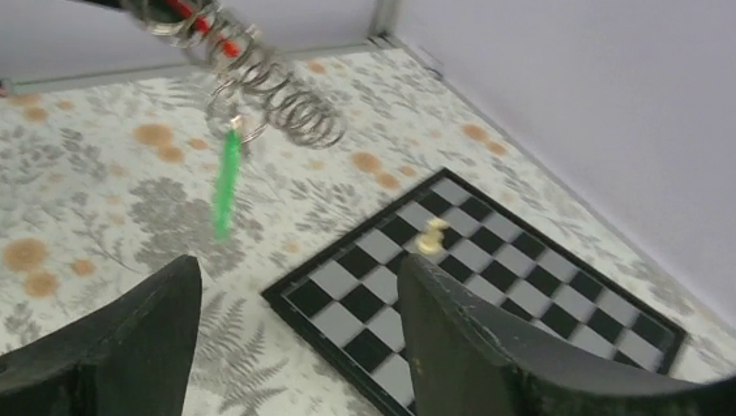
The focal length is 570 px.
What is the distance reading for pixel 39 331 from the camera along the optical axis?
441 millimetres

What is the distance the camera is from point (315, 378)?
0.484 m

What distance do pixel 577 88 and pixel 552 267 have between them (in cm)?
27.3

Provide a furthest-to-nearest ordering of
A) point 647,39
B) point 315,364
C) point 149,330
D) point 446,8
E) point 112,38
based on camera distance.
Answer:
point 446,8 > point 112,38 > point 647,39 > point 315,364 > point 149,330

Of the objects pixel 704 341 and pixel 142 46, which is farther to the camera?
pixel 142 46

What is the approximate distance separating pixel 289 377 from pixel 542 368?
0.428 meters

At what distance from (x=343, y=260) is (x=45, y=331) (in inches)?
10.88

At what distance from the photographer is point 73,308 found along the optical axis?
465mm

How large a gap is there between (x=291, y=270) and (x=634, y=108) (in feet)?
1.552

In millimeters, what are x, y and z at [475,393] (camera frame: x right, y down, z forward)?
(16, 28, 88)

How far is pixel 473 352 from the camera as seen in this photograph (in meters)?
0.089

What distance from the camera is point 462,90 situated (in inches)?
36.72

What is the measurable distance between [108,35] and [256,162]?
321 mm

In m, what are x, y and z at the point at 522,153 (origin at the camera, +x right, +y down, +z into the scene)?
(0.215, -0.078, 0.827)

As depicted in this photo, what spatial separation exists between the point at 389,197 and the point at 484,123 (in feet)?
0.850

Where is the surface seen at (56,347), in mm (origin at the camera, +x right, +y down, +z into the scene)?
(-47, 21, 81)

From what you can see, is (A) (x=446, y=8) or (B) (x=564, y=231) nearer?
(B) (x=564, y=231)

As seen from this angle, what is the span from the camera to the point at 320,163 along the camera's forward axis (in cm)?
69.4

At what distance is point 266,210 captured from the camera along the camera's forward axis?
2.008ft

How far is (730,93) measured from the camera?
0.638m

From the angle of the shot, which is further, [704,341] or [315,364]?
[704,341]

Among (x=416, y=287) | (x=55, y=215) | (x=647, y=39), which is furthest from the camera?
(x=647, y=39)

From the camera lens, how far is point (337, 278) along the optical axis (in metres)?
0.544
